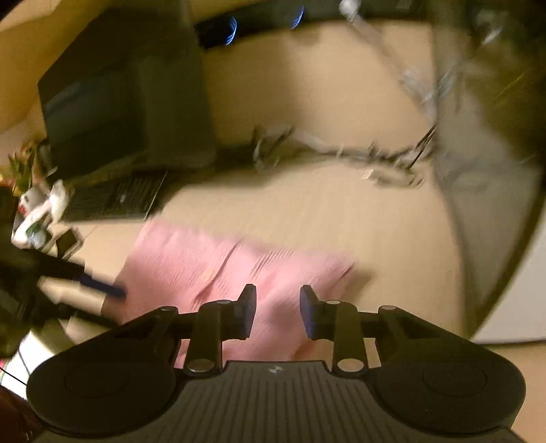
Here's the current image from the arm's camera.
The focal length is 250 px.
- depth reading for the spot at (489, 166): 168 mm
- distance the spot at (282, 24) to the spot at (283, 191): 339 mm
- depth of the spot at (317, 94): 466 mm
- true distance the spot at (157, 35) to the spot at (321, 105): 343 mm
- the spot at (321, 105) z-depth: 478 mm
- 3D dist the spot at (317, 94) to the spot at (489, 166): 382 mm
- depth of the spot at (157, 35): 296 mm
